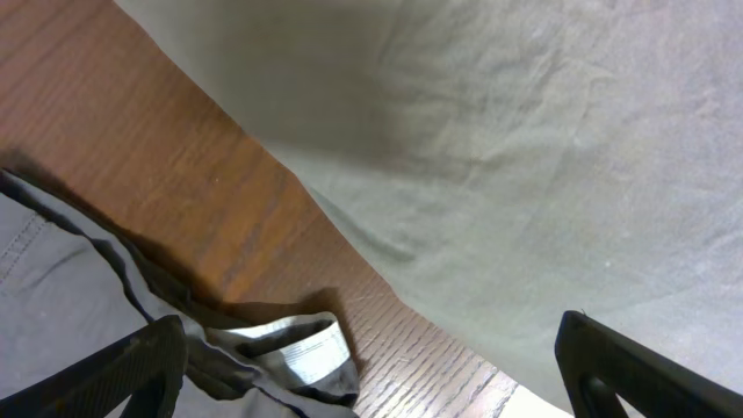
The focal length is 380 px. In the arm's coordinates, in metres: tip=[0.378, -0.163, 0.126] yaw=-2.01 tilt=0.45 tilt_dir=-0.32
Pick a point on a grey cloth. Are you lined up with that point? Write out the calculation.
Grey cloth: at (78, 301)
Going straight down, the gripper lands at: (380, 277)
Gap right in the image ≈ -0.198 m
Gap up in the image ≈ -0.026 m
Image right, in the arm's axes = (cos(yaw), sin(yaw)) = (cos(-2.01), sin(-2.01)) = (-0.425, -0.905)
Image up, in the arm's axes = (-sin(yaw), cos(yaw)) = (0.905, -0.425)
Move = gap right · image right + gap up · image up = -0.198 · (-0.425, -0.905) + (-0.026) · (0.905, -0.425) = (0.061, 0.190) m
Target = tip + move = (0.378, -0.163) + (0.061, 0.190) = (0.439, 0.027) m
Distance to move = √(0.061² + 0.190²) = 0.200 m
Lined up (within 0.02 m)? 0.200 ≥ 0.02, so no
